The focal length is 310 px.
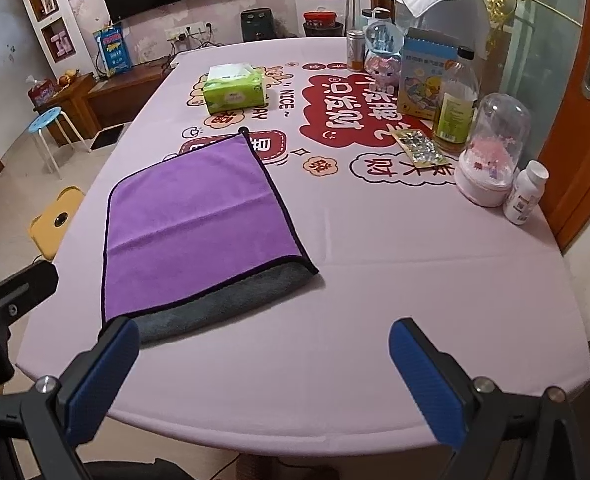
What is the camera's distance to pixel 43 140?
1.511 meters

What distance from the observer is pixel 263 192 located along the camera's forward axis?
0.465 m

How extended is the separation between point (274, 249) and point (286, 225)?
4.3 cm

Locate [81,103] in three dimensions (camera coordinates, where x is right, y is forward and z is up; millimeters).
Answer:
(-1711, 1828, 1115)

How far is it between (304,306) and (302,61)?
74.3 centimetres

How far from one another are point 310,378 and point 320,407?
0.115ft

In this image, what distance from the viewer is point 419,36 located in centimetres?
45.1

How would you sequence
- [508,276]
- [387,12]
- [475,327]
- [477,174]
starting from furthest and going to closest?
[387,12], [477,174], [508,276], [475,327]

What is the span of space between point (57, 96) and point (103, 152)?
0.710 meters

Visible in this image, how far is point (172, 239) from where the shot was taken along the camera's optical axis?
42.2 centimetres

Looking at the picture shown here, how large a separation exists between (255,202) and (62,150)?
2625mm

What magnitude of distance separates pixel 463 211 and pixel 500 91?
1.881ft

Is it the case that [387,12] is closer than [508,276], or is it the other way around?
[508,276]

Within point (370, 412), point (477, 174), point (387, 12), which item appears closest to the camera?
point (370, 412)

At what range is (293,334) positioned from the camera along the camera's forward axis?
1.105 feet

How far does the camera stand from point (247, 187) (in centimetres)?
47.3

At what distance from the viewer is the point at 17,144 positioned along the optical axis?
2255mm

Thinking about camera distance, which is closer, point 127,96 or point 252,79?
point 252,79

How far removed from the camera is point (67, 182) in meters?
1.728

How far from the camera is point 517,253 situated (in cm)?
37.5

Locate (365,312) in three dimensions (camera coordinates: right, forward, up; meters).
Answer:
(0.084, 0.347, -0.086)

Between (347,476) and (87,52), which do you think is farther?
(87,52)

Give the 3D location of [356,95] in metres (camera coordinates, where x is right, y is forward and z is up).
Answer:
(0.152, 0.646, 0.337)
